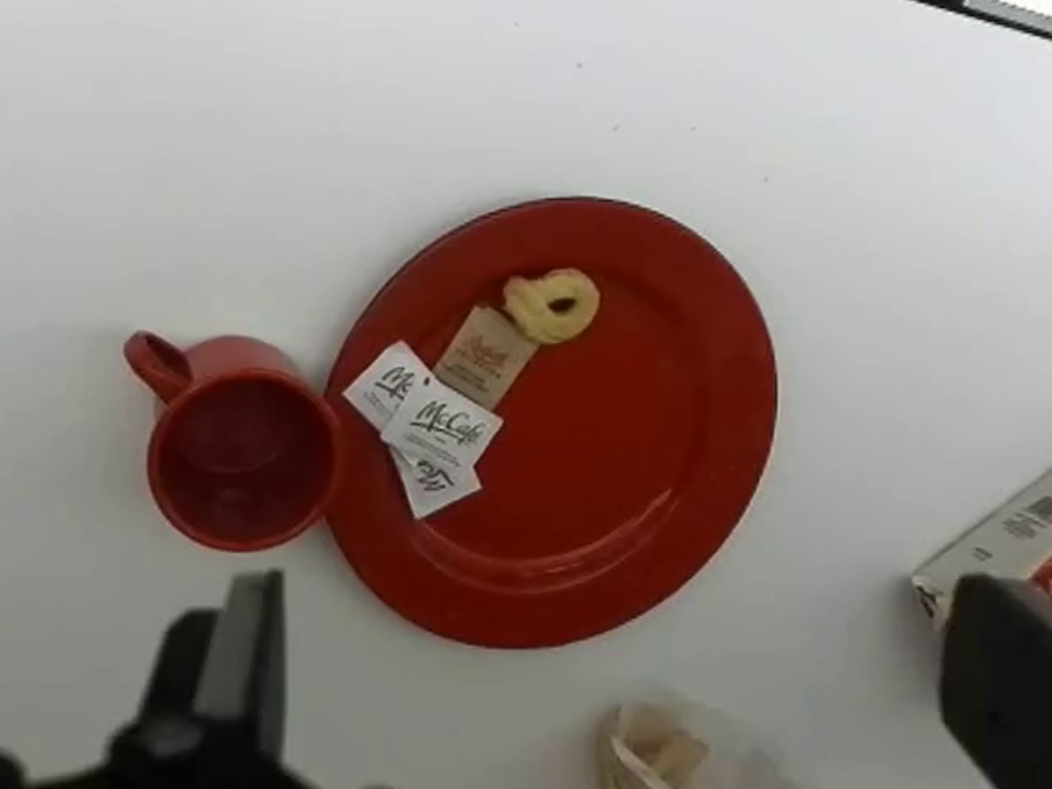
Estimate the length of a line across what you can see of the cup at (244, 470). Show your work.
True size: about 10.8 cm
Edges: (221, 337), (259, 551)
Apparent size = sqrt((259 - 221)^2 + (551 - 337)^2) = 217 px
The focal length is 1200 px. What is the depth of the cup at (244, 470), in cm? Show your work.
Depth = focal length * true size / apparent size = 1200 * 10.8 / 217 = 59.7 cm
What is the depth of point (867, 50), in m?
0.61
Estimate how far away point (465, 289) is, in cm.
60.5
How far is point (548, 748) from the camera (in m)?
0.74
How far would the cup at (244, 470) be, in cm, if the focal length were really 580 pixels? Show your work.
Depth = focal length * true size / apparent size = 580 * 10.8 / 217 = 28.9 cm
